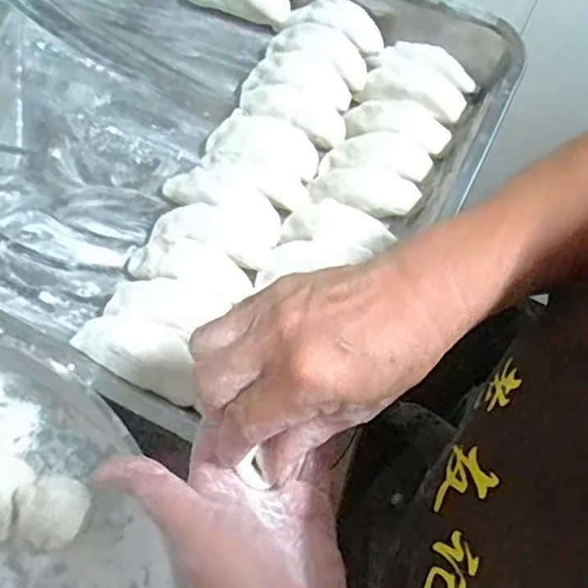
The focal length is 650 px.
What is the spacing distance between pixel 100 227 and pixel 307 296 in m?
0.27

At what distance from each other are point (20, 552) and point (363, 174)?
0.35 meters

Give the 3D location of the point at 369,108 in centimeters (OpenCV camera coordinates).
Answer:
(5.9, -14.5, 50.2)

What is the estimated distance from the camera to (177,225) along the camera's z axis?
1.574 ft

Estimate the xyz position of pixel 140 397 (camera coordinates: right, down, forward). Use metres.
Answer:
(-0.098, 0.066, 0.416)

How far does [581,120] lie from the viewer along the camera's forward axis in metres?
1.46

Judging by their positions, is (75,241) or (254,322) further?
(75,241)

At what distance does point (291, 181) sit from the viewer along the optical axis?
1.634 feet

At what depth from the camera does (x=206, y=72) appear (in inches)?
21.86

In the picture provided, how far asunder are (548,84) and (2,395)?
1354 mm

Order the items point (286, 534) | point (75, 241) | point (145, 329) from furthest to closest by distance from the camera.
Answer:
point (75, 241), point (145, 329), point (286, 534)

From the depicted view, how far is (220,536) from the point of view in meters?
0.29

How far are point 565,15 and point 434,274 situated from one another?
49.19 inches

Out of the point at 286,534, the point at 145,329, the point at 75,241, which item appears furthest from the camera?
the point at 75,241

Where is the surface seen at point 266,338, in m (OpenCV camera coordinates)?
(-0.013, 0.020, 0.294)

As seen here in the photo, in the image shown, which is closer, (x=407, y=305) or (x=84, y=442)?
(x=407, y=305)

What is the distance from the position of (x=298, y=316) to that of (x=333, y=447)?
0.314ft

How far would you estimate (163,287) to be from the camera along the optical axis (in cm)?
45.6

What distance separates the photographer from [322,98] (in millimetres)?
518

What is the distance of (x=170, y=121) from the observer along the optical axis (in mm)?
543

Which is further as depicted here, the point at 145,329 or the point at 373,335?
the point at 145,329

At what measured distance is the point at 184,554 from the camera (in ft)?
0.93

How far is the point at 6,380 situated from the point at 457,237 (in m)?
0.34
